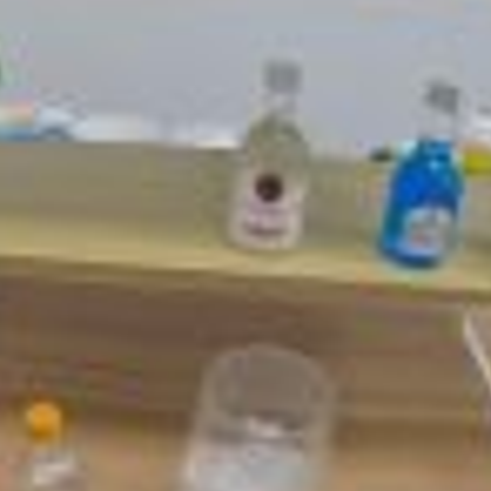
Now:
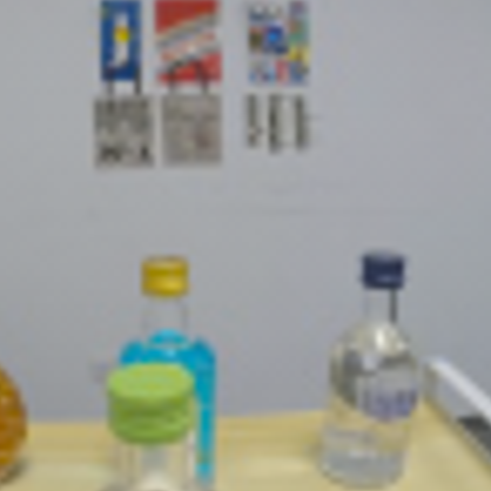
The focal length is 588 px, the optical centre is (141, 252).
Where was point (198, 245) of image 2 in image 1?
[300, 35]
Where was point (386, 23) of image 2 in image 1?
out of view
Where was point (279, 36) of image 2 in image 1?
out of view
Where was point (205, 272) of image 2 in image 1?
[304, 61]
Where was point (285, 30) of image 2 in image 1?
out of view
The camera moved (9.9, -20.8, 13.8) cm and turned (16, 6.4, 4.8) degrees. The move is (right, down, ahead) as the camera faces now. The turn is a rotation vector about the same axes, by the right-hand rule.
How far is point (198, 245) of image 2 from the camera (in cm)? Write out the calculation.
Match in image 1: (300, 35)
Lens distortion: too large to triangulate
Estimated depth ≈ 195.1 cm
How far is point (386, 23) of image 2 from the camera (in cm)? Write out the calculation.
Match in image 1: out of view, so can't triangulate
Estimated depth ≈ 179.6 cm
